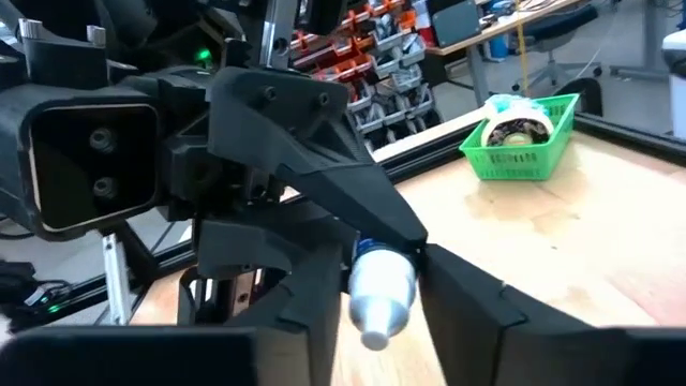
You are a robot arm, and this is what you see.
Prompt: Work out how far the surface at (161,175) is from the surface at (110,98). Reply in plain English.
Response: Around 3.4 centimetres, point to point.

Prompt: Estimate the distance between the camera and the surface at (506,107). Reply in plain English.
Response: 45.0 centimetres.

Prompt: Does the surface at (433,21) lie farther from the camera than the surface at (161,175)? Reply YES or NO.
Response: YES

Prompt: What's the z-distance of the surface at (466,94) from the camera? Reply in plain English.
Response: Roughly 330.7 centimetres.

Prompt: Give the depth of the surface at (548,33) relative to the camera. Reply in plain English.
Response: Approximately 241.6 centimetres.

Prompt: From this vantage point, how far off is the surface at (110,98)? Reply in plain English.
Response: Its depth is about 11.4 centimetres.

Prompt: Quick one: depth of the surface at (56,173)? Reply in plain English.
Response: About 10.7 centimetres from the camera.

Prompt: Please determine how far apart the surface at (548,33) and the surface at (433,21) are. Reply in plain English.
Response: Close to 111.1 centimetres.

